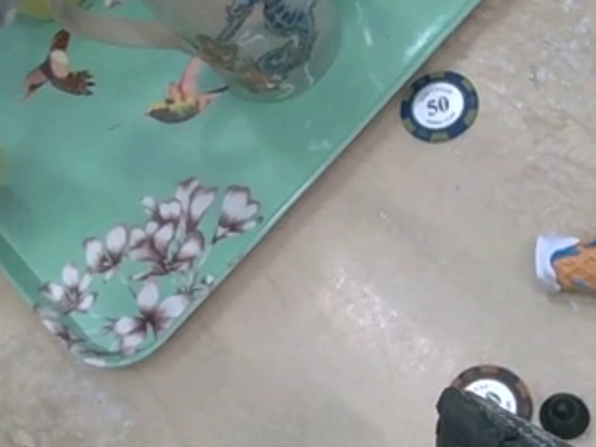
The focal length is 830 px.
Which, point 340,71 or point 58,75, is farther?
point 58,75

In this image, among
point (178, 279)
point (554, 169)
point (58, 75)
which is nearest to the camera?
point (554, 169)

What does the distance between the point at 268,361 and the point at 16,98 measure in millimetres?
259

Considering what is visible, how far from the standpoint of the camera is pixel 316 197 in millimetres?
462

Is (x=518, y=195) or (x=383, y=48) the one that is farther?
(x=383, y=48)

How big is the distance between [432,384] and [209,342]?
0.123m

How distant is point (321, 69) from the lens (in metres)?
0.477

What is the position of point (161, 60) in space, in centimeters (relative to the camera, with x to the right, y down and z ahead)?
(-8.6, -10.1, 52.1)

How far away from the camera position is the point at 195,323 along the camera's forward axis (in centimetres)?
45.8

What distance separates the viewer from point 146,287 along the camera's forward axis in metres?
0.471

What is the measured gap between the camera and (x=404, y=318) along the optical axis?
425 millimetres

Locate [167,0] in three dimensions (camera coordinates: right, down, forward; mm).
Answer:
(-59, -98, 374)

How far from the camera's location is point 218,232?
46.9 cm

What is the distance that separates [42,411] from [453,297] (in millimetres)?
243

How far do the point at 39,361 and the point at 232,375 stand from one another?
0.414 feet

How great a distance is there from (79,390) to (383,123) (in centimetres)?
22.8

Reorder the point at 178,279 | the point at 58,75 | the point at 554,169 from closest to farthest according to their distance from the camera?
1. the point at 554,169
2. the point at 178,279
3. the point at 58,75

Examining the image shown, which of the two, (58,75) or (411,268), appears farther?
(58,75)

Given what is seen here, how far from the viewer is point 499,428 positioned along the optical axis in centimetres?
12.5

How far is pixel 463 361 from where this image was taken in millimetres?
409

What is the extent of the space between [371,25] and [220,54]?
0.333ft

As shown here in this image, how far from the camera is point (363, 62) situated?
1.567ft

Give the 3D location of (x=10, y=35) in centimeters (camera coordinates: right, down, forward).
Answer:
(-19.9, -13.0, 56.8)
